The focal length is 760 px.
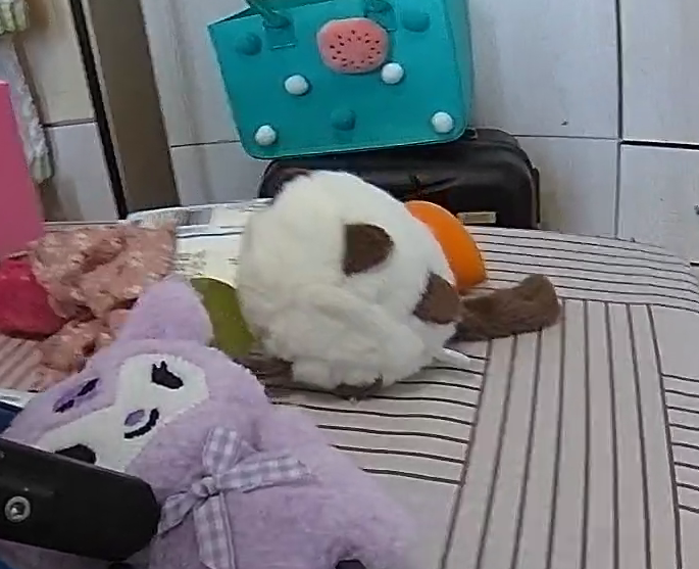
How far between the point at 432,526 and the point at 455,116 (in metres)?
0.744

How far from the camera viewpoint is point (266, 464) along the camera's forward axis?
159 millimetres

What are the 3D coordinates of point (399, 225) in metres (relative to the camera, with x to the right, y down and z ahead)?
(0.017, -0.020, 0.250)

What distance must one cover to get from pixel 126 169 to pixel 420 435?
1.117 m

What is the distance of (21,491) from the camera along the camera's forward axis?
107 mm

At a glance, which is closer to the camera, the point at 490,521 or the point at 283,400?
the point at 490,521

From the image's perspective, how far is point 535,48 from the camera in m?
0.996

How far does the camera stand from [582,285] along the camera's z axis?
34.2 cm

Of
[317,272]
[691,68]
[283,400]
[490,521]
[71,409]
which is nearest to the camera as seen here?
[71,409]

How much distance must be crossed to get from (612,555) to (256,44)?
79.5 centimetres

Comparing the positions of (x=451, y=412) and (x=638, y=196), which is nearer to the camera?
(x=451, y=412)

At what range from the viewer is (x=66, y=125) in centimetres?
128.7

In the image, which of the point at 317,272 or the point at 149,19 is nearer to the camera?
the point at 317,272

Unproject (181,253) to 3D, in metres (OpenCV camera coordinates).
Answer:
(-0.078, -0.015, 0.352)

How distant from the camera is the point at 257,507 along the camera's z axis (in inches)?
5.96

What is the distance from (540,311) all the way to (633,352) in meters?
0.042

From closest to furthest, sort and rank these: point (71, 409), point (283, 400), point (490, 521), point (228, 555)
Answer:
point (228, 555), point (71, 409), point (490, 521), point (283, 400)

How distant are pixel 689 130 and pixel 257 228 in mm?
924

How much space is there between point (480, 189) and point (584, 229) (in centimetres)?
28.7

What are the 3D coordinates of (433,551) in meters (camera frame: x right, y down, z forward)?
(0.025, 0.073, 0.202)

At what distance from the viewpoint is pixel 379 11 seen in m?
0.848

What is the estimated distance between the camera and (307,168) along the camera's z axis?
932 mm

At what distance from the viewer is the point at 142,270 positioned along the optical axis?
0.834 ft
